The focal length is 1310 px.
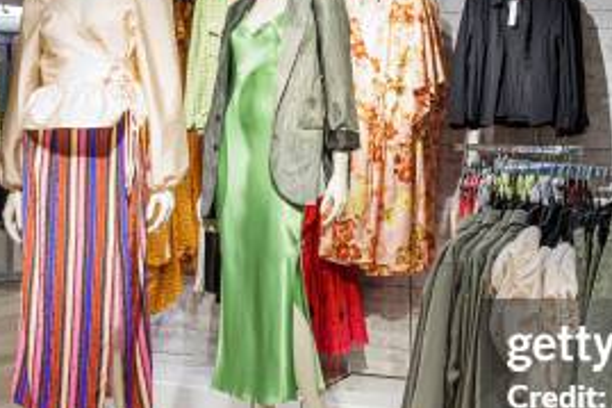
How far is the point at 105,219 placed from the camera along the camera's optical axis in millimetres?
3495

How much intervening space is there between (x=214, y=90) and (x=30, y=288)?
2.60ft

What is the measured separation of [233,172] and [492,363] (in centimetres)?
135

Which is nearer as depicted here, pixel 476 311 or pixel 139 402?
pixel 476 311

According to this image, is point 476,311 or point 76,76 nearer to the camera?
point 476,311

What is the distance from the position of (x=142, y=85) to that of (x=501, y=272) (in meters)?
1.32

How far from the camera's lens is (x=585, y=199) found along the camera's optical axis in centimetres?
310

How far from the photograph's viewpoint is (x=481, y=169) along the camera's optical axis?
3.22 meters

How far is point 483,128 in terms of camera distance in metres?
5.58

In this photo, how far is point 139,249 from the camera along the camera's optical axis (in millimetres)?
3546

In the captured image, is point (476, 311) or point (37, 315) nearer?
point (476, 311)

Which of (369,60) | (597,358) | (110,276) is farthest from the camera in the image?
(369,60)

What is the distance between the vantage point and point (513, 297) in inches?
105

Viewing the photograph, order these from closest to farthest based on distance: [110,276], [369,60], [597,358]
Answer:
[597,358] < [110,276] < [369,60]

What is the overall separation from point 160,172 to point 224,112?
37cm

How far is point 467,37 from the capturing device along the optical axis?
542cm

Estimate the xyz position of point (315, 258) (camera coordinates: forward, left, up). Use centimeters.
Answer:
(544, -4, -23)

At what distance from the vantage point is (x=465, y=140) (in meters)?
5.73

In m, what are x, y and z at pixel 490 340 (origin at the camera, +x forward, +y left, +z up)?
(2.71, -0.38, -0.28)

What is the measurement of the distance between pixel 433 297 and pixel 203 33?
7.75 feet

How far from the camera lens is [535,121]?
529cm

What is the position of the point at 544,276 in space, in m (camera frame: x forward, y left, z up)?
(2.65, -0.49, -0.15)

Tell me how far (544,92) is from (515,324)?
2.76 m
